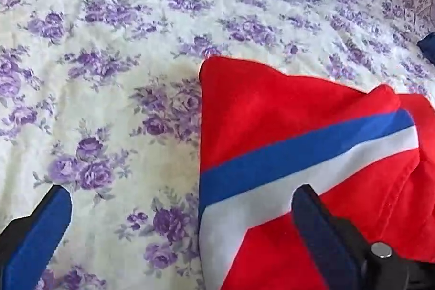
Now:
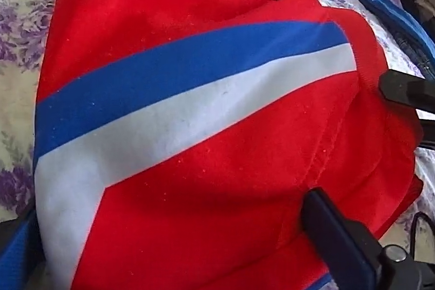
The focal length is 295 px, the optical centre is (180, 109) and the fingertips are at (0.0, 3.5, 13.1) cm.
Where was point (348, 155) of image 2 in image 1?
[407, 208]
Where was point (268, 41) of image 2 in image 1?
[358, 130]
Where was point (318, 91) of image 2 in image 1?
[388, 164]
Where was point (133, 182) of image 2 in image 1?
[267, 225]
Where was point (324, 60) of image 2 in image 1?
[394, 141]
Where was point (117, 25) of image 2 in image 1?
[257, 119]
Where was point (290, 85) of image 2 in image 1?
[368, 160]
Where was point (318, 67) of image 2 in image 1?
[389, 147]
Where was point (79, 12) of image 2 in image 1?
[227, 106]
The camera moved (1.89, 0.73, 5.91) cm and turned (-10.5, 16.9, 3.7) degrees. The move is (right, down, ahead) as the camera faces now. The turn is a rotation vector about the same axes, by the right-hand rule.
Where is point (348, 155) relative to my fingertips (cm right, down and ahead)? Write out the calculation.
In image 1: (407, 208)
Lens distortion: too large to triangulate
Estimated depth ≈ 11.8 cm
Right of the camera ≈ 7.7 cm
Down from the camera ≈ 2.1 cm
From the fingertips = (right, down, depth) − fingertips = (7.7, 2.1, 11.8) − (0.0, 3.5, 13.1) = (7.7, -1.4, -1.3) cm
Between the fingers? no
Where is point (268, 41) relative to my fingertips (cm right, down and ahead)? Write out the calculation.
In image 1: (358, 130)
Lens distortion: too large to triangulate
Estimated depth ≈ 12.1 cm
Right of the camera ≈ 3.8 cm
Down from the camera ≈ -3.0 cm
From the fingertips = (right, down, depth) − fingertips = (3.8, -3.0, 12.1) − (0.0, 3.5, 13.1) = (3.8, -6.5, -1.0) cm
Between the fingers? no
